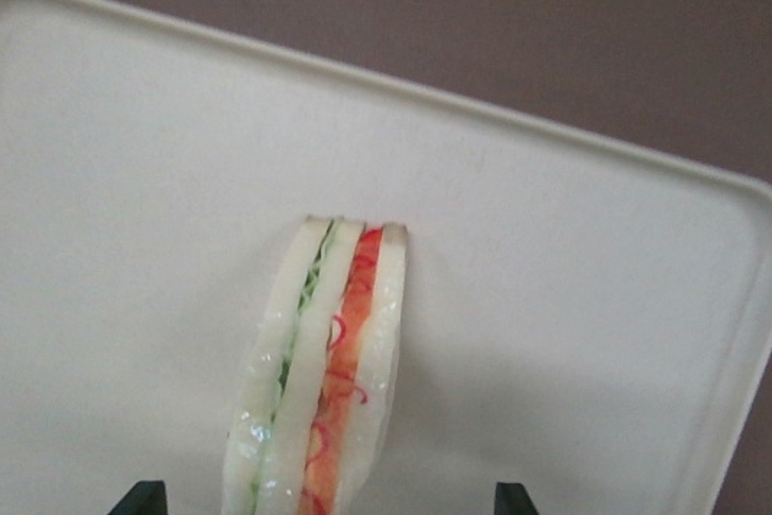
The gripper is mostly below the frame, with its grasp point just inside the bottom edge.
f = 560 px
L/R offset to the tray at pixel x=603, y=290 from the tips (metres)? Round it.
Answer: Right 0.12 m.
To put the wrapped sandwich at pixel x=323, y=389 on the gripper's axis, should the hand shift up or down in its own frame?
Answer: Up.
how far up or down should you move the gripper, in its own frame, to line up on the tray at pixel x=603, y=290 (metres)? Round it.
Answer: Up 0.05 m.
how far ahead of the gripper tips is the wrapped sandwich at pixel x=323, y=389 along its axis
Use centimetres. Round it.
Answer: 3 cm.
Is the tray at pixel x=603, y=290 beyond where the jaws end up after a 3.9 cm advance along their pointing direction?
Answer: Yes.
